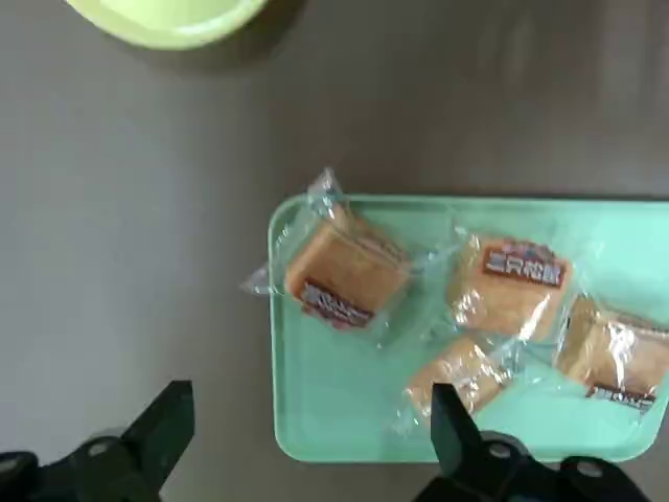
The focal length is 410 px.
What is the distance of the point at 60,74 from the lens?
11.88 inches

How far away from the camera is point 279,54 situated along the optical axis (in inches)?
11.78

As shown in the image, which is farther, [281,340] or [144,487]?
[281,340]

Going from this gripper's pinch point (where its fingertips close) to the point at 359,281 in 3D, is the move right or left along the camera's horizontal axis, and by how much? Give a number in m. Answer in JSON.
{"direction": "right", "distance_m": 0.025}

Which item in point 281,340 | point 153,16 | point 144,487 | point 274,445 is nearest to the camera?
point 144,487

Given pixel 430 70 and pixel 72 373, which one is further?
pixel 72 373

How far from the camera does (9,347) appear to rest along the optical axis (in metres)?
0.368

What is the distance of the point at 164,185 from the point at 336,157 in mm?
140

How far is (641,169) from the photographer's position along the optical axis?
326 mm

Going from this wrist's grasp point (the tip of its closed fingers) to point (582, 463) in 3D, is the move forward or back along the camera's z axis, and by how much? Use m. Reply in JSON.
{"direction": "back", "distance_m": 0.066}

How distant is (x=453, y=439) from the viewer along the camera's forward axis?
11.0 cm

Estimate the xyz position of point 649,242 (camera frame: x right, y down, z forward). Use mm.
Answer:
(267, -13, 342)

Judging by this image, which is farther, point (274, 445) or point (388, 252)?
point (274, 445)

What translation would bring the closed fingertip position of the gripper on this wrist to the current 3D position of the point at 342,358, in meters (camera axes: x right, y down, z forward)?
(0.014, 0.042, 0.215)

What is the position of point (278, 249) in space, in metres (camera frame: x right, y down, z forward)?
(-0.048, -0.006, 0.341)

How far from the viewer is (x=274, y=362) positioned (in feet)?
1.202

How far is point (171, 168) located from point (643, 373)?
42.0cm

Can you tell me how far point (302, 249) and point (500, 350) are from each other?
198 millimetres

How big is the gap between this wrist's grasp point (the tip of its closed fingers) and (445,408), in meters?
0.055

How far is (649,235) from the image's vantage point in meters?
0.340

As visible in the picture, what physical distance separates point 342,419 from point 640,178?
0.334 metres

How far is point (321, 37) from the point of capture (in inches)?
11.65

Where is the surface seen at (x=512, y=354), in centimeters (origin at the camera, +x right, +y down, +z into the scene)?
(15.9, 8.8, 36.4)

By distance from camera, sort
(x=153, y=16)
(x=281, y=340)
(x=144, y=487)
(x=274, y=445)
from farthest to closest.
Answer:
(x=274, y=445)
(x=281, y=340)
(x=153, y=16)
(x=144, y=487)

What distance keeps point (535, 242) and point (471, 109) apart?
0.406ft

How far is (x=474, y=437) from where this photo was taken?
0.105m

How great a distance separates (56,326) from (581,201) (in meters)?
0.468
